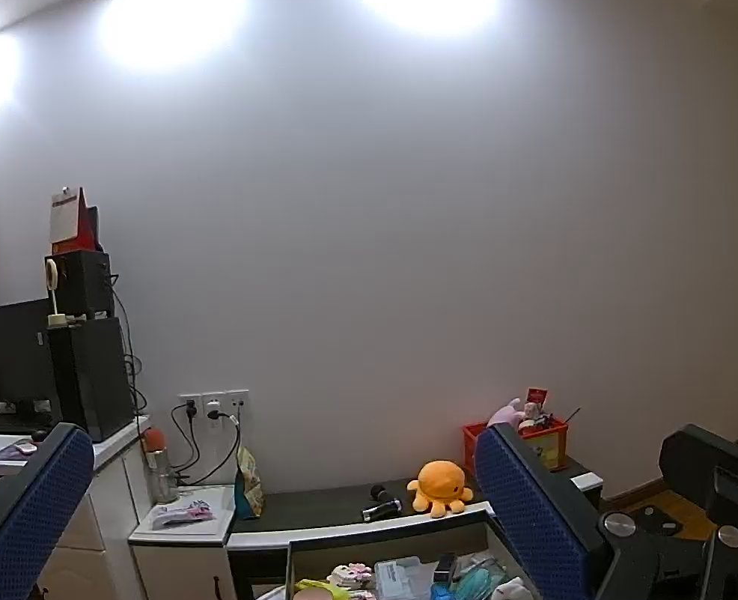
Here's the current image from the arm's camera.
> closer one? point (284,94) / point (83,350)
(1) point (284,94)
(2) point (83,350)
(2)
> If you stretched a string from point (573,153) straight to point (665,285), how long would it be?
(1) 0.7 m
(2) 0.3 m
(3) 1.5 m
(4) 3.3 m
(1)
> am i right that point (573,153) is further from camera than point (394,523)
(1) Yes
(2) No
(1)
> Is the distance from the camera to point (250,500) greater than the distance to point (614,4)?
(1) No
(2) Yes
(1)
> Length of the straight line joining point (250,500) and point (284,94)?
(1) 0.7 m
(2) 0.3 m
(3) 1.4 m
(3)
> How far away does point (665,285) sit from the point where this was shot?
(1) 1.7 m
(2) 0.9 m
(1)
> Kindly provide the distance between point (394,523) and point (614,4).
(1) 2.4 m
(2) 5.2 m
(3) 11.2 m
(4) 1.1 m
(1)
